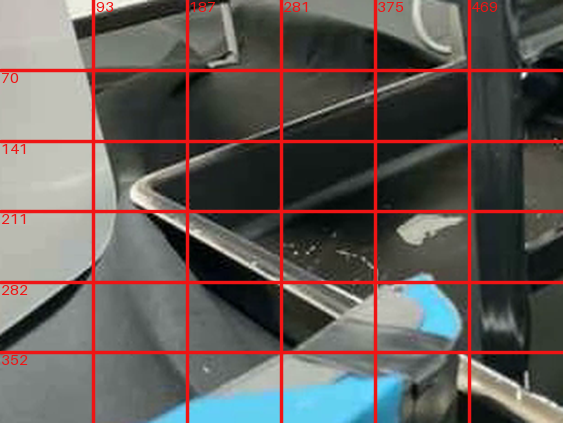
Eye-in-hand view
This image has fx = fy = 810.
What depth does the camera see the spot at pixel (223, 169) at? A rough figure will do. About 38 cm.
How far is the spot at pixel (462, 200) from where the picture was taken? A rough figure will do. About 40 cm.
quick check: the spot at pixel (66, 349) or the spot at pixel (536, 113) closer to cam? The spot at pixel (66, 349).
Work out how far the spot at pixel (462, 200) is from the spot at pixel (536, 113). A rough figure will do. About 12 cm.
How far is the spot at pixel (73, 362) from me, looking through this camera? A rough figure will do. About 32 cm.
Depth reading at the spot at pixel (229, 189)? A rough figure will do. About 39 cm.
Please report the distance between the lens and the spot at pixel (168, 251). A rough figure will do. About 34 cm.
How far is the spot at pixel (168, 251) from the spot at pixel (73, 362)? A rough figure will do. About 6 cm.
